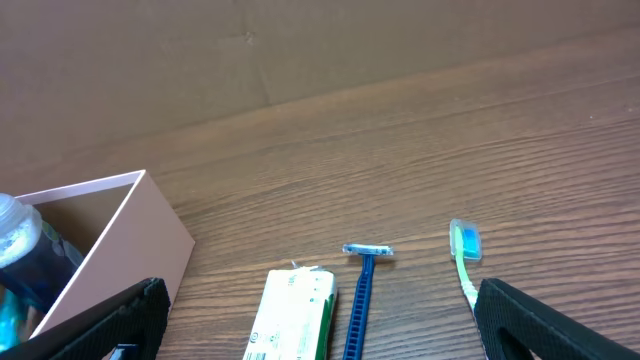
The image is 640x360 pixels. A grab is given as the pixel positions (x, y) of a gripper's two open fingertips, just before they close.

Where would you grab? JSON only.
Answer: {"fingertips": [[433, 257], [500, 256]]}

